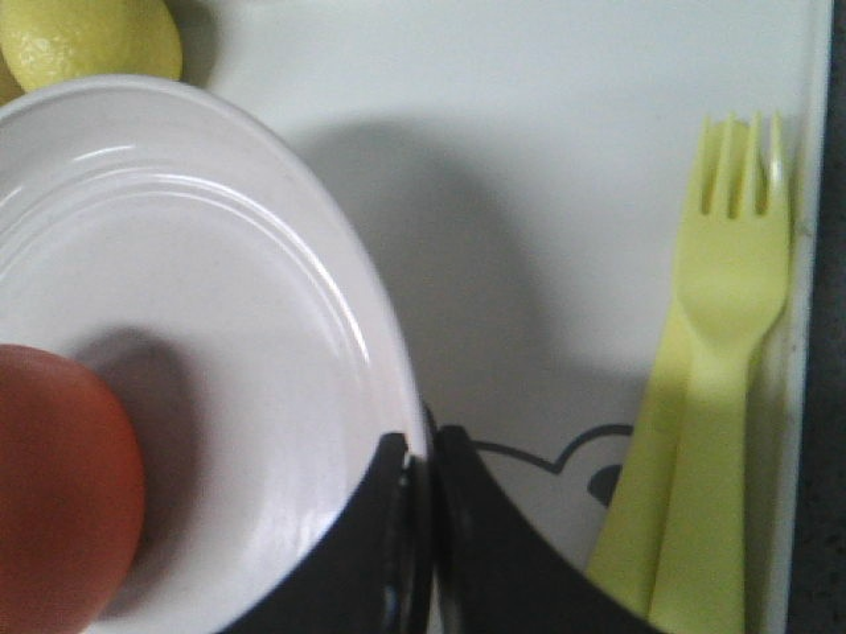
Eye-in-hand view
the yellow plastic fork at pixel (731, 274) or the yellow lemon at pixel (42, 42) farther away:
The yellow lemon.
